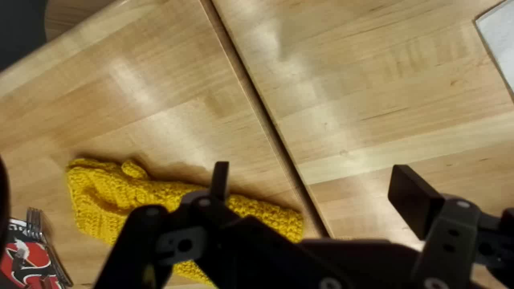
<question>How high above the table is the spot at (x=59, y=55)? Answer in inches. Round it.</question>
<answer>It's 0 inches up.</answer>
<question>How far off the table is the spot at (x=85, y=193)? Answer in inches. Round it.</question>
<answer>It's 1 inch up.</answer>
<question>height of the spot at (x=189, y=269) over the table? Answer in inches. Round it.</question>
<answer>It's 1 inch up.</answer>
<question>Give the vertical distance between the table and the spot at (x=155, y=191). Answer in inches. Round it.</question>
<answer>Its height is 1 inch.</answer>
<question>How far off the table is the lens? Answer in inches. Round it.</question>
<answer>It's 9 inches up.</answer>
